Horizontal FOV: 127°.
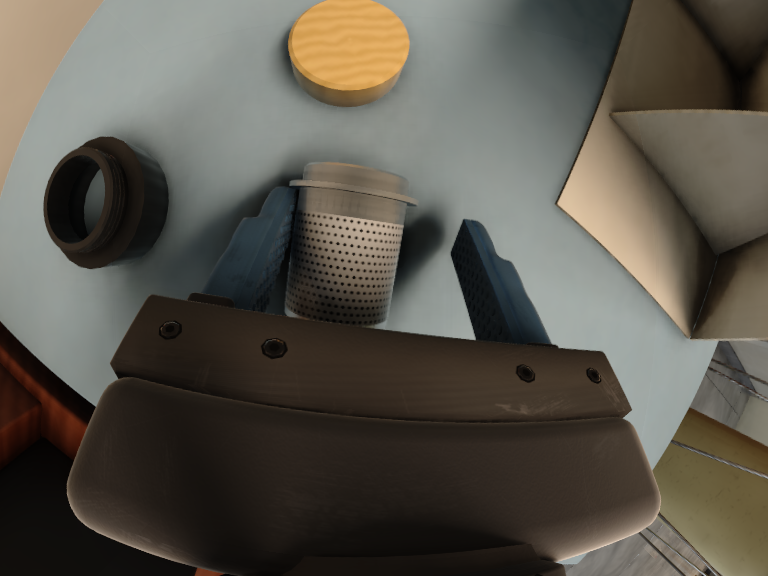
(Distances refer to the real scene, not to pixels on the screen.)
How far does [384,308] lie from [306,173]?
62 millimetres

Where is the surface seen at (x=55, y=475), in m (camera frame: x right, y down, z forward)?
(-0.222, 0.127, 0.133)

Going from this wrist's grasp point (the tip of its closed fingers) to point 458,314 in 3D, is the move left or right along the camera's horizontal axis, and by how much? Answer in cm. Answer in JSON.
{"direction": "right", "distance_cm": 4.2}

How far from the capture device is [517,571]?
3.2 cm

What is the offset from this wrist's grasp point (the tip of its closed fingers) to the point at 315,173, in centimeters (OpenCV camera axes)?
(-2.3, -1.4, -2.7)

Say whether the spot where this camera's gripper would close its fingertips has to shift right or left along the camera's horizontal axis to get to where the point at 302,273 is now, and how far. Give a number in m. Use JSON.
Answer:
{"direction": "left", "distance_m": 0.028}

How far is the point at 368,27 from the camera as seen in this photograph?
0.133 metres

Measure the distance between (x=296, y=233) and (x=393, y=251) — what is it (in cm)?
3.9

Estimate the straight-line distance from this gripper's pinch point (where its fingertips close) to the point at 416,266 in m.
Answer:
0.037

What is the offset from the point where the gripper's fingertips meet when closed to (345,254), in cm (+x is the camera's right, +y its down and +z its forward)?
(-1.1, 1.7, -2.7)

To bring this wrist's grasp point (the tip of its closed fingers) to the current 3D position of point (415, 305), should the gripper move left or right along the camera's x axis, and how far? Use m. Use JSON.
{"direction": "right", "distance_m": 0.019}

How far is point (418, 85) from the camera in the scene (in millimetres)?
163

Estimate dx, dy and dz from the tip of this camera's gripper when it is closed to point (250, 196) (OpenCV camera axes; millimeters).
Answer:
(-64, -16, 9)

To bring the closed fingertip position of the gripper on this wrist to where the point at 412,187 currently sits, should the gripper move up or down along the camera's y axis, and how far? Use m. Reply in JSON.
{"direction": "up", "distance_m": 0.022}

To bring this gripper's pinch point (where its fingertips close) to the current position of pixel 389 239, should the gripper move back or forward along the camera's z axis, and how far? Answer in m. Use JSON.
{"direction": "back", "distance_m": 0.020}

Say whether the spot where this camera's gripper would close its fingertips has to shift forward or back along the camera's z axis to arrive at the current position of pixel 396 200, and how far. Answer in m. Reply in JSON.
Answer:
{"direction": "back", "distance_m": 0.022}

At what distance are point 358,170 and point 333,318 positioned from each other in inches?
2.15

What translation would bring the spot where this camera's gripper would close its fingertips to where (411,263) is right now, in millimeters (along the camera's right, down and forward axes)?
(17, 17, 25)

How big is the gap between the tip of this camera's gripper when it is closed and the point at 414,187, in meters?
0.035

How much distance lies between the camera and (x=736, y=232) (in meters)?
0.167
